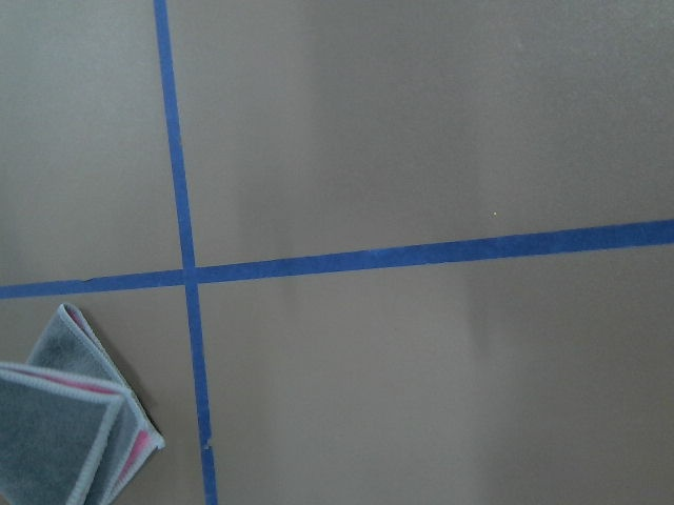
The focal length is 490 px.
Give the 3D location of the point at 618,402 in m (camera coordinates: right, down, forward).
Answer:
(0.123, 0.066, 0.212)

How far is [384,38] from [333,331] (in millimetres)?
157

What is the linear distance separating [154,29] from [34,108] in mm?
127

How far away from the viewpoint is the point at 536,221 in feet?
0.728

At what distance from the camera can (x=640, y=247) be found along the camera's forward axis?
20.5 centimetres

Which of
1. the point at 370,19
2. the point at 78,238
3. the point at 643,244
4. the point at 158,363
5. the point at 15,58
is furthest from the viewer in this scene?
the point at 15,58

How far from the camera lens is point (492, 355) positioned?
0.233 meters

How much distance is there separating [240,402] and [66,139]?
0.748ft

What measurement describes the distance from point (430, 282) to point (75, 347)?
26.6 centimetres

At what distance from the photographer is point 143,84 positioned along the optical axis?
0.318m

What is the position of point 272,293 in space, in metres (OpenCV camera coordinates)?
(-0.038, 0.025, 0.282)

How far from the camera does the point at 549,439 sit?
22.4 cm

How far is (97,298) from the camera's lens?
0.344 metres

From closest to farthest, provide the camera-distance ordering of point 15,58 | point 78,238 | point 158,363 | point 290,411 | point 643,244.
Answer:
point 643,244, point 290,411, point 158,363, point 78,238, point 15,58

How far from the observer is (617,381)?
211 millimetres

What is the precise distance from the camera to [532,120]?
0.726 feet

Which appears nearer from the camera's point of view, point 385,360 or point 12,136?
point 385,360

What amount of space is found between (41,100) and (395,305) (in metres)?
0.308

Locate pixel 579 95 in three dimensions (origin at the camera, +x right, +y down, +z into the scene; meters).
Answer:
(0.106, -0.068, 0.213)

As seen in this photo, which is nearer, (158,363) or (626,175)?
(626,175)

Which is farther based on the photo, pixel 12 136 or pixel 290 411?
pixel 12 136

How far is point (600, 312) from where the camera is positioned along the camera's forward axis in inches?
8.38

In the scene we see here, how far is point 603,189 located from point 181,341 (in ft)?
0.831
